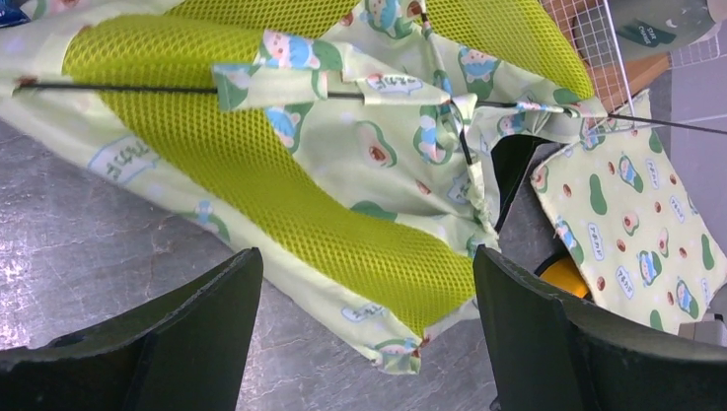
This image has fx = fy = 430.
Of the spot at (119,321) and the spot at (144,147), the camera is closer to the spot at (119,321).
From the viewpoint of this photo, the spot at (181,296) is 4.0 inches away.
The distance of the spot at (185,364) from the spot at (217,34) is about 8.3 inches.
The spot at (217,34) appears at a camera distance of 9.7 inches.
